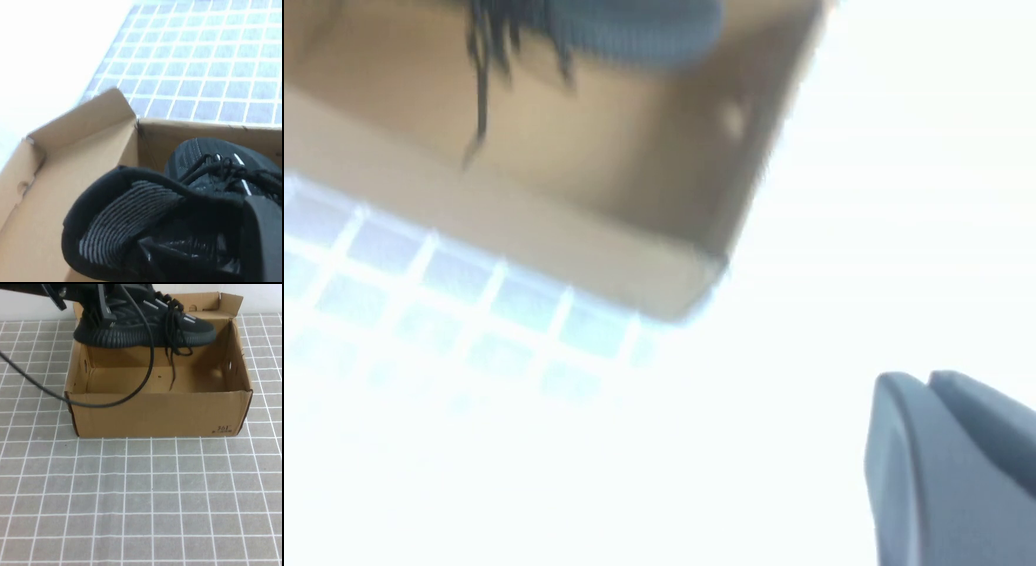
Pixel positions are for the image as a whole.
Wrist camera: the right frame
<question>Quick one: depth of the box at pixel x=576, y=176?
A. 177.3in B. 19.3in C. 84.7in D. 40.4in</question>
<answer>B.</answer>
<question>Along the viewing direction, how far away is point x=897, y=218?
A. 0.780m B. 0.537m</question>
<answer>B.</answer>
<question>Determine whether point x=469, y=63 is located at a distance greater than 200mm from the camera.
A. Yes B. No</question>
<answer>A.</answer>
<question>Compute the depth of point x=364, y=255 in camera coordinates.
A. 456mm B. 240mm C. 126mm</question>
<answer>A.</answer>
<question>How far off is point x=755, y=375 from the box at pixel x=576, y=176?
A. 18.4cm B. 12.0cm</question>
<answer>A.</answer>
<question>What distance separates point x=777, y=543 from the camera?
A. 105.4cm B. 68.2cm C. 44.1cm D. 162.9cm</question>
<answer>C.</answer>
